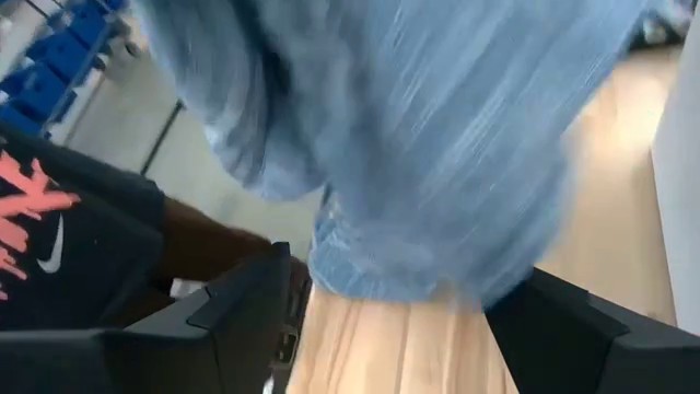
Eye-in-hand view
<question>Need to know how much deeper pixel (35, 127) is than pixel (664, 170).</question>
<answer>By about 2085 millimeters.</answer>
<question>Check whether pixel (77, 59) lies at a greater depth than pixel (558, 247).</question>
<answer>Yes</answer>
<question>What's the distance to pixel (427, 358) from the camera position?</question>
<answer>That's 385 millimeters.</answer>
<question>For the log: distance between pixel (558, 247) and pixel (427, 358)?</question>
<answer>That's roughly 187 millimeters.</answer>
<question>Using depth, how far is pixel (599, 379) from pixel (177, 367)?</question>
<answer>Roughly 68 millimeters.</answer>
